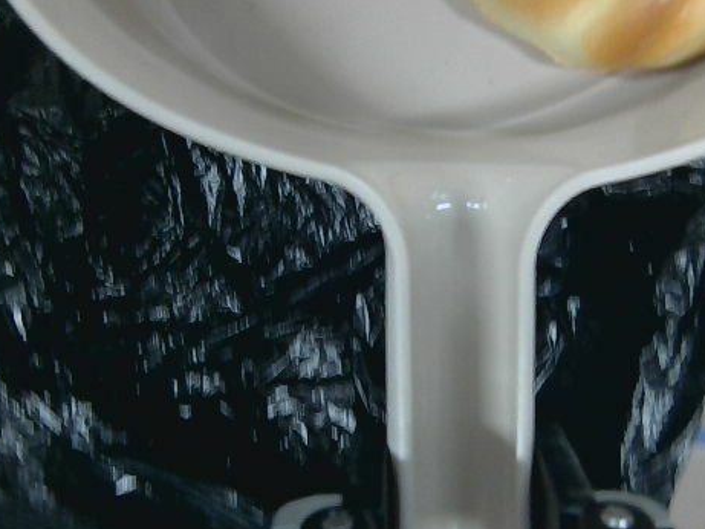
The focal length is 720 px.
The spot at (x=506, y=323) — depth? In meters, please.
Approximately 0.139 m.
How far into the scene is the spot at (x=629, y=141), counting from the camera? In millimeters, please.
Approximately 152 mm.
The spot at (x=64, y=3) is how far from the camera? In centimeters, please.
Approximately 15.6 cm.
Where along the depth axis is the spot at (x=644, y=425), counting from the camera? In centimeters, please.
Approximately 29.9 cm.
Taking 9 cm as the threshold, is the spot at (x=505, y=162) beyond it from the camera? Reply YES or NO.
YES.
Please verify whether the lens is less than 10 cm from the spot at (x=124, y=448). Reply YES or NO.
NO.
